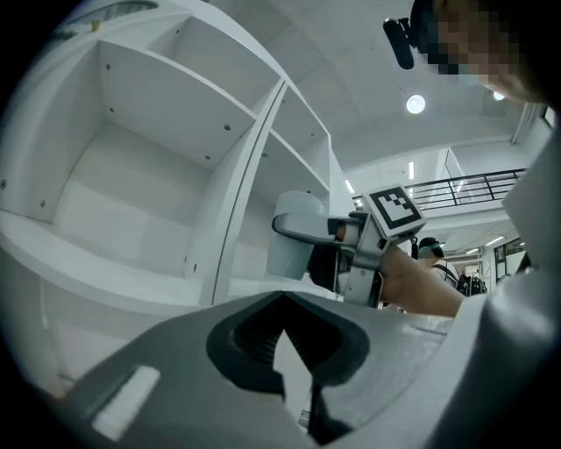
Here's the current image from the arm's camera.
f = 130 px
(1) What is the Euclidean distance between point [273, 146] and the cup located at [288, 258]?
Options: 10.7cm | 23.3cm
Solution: 23.3cm
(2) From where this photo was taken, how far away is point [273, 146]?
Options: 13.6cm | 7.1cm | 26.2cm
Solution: 26.2cm
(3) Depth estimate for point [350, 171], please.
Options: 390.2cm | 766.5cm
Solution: 390.2cm
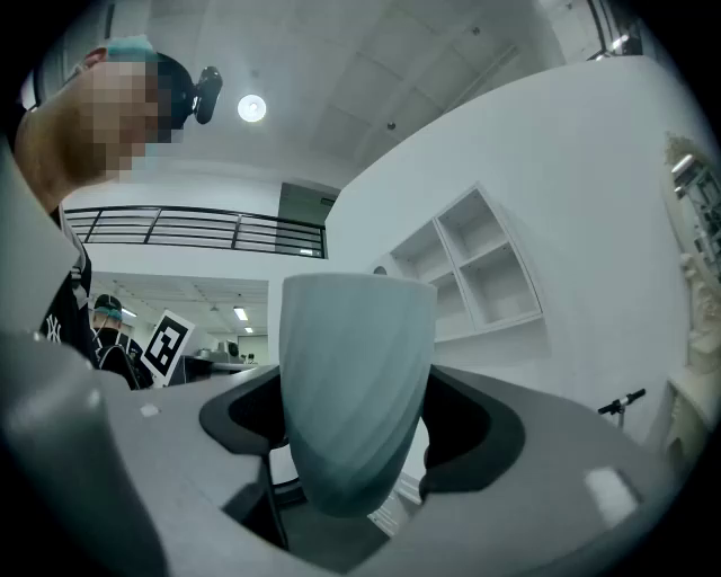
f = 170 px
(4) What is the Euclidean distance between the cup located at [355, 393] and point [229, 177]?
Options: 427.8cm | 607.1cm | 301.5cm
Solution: 427.8cm
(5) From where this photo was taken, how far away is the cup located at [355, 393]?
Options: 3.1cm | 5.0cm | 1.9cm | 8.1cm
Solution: 5.0cm
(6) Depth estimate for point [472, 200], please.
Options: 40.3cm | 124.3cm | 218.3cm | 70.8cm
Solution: 70.8cm
